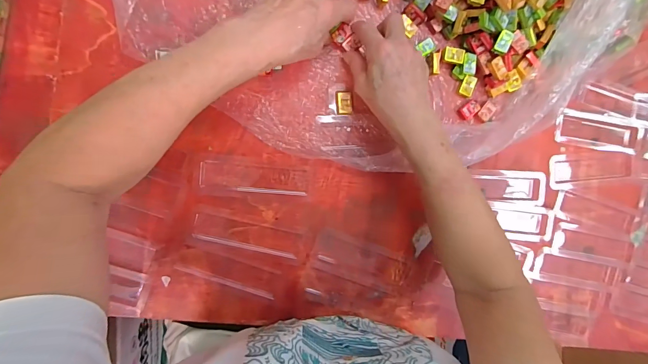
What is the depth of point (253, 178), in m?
0.388
